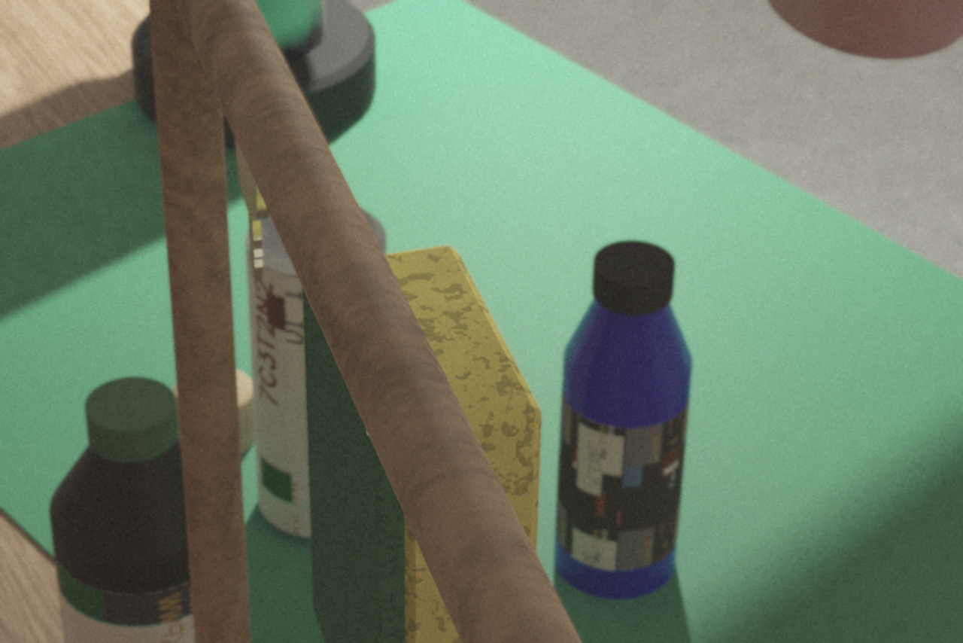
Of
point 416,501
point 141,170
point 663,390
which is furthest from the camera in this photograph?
point 141,170

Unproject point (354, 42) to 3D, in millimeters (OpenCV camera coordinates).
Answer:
(-66, -144, 1189)

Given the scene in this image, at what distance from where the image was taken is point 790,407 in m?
0.998

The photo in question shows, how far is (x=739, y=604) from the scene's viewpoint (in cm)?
89.4

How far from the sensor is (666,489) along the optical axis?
87.2 centimetres

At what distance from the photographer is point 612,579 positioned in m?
0.889

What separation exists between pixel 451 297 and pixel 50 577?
0.473m

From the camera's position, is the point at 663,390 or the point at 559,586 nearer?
the point at 663,390

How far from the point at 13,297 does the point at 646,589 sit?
342 mm

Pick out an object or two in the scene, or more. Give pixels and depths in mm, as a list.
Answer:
- bottle (125, 522): 760 mm

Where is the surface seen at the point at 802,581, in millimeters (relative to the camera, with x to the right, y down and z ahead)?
(126, 102, 906)

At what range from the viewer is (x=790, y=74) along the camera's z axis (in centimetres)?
266.1

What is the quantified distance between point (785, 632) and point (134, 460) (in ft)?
0.895

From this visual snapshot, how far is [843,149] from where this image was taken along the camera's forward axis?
252.4cm

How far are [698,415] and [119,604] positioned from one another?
31.3 cm

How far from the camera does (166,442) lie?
760 millimetres

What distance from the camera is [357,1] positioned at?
279.0 centimetres

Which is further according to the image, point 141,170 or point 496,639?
point 141,170
